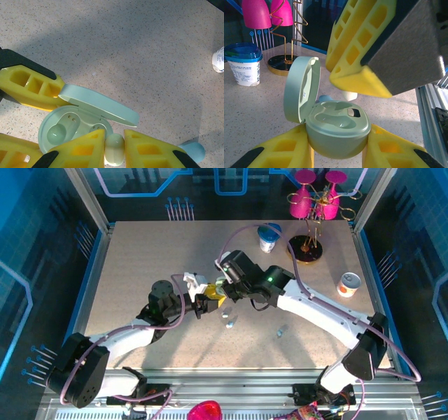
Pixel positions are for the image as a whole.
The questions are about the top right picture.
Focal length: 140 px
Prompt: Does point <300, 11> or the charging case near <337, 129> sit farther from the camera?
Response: point <300, 11>

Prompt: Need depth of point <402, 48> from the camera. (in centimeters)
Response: 6.0 centimeters

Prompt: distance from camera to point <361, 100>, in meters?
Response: 0.452 meters

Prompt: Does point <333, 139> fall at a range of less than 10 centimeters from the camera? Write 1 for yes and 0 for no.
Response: 1

